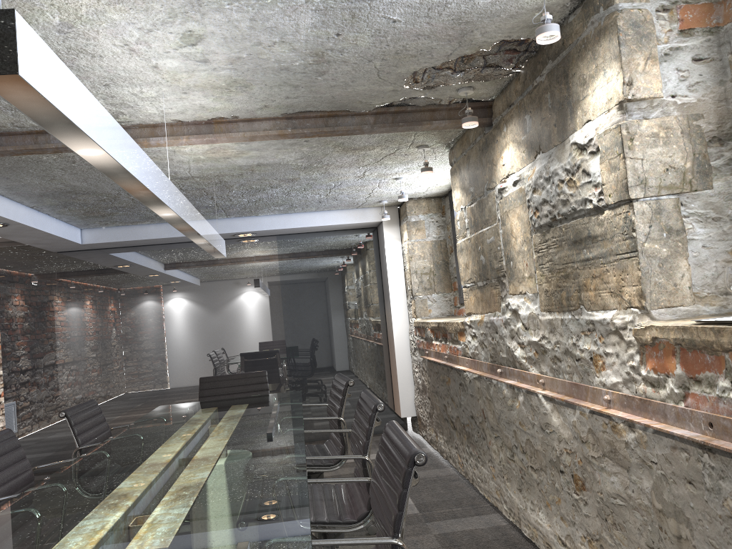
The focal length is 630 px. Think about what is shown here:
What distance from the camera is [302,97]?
280 centimetres

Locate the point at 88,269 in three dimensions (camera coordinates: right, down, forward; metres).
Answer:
(-2.61, -0.05, 5.98)

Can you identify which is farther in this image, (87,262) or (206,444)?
(87,262)

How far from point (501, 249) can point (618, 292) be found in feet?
3.61

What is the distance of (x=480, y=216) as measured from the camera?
3.42 meters

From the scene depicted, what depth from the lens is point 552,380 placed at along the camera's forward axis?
8.39 ft

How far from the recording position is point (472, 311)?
3738 mm

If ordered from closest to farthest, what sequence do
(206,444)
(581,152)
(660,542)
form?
1. (660,542)
2. (581,152)
3. (206,444)

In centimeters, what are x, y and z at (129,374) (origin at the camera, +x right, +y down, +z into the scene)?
(-222, 94, 595)

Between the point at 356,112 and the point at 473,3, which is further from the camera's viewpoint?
the point at 356,112

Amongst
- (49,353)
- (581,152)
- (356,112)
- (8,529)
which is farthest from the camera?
(49,353)

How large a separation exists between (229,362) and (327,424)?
1118 mm

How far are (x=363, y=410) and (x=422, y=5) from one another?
1550mm

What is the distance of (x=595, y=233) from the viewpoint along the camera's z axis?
2.16 m

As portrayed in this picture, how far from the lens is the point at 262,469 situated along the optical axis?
6.69 ft

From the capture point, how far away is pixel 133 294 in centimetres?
601

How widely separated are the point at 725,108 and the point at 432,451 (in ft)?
12.5

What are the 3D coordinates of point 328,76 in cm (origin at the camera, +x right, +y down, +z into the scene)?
(-15, -81, 259)

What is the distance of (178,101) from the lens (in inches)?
106

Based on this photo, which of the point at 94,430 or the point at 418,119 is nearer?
the point at 418,119

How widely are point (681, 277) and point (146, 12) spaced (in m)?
1.81

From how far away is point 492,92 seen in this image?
2971 mm

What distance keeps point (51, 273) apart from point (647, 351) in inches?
218
